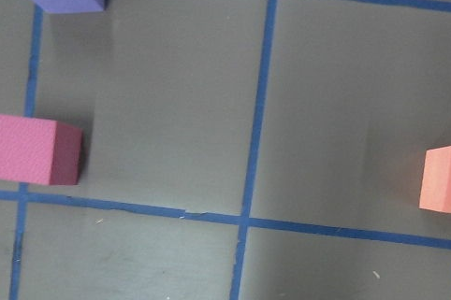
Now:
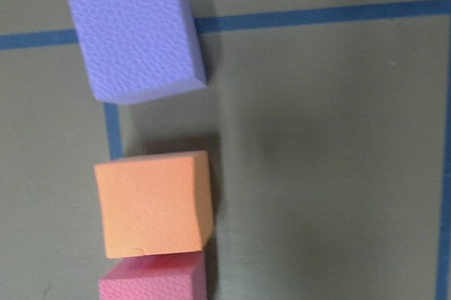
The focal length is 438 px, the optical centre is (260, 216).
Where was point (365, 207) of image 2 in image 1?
[199, 118]
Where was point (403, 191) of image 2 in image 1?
[227, 111]
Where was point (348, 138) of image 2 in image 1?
[192, 67]
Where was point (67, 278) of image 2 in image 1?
out of view
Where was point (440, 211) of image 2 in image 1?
[251, 130]
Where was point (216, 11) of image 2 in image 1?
out of view
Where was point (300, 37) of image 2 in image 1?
out of view
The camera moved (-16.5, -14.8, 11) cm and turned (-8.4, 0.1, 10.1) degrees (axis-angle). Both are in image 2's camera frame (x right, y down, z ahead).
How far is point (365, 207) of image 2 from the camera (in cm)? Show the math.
Same point in image 1: (199, 118)
Lens distortion: small
Without the rotation = (199, 118) rotated by (8.4, -0.1, -10.1) degrees = (173, 61)
Disparity in x = 173 − 365 = -192 px
Pixels from centre = 173 − 260 = -87 px
Depth = (focal length × move right − pixels from centre × move ahead) / disparity = (438 × (-16.5) − (-87) × 11) / (-192) = (-7227 − (-957)) / (-192) = -6270 / (-192) = 32.7 cm
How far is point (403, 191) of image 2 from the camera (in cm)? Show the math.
Same point in image 1: (227, 111)
Lens distortion: small
Without the rotation = (227, 111) rotated by (8.4, -0.1, -10.1) degrees = (200, 48)
Disparity in x = 200 − 403 = -203 px
Pixels from centre = 200 − 260 = -60 px
Depth = (focal length × move right − pixels from centre × move ahead) / disparity = (438 × (-16.5) − (-60) × 11) / (-203) = (-7227 − (-660)) / (-203) = -6567 / (-203) = 32.3 cm
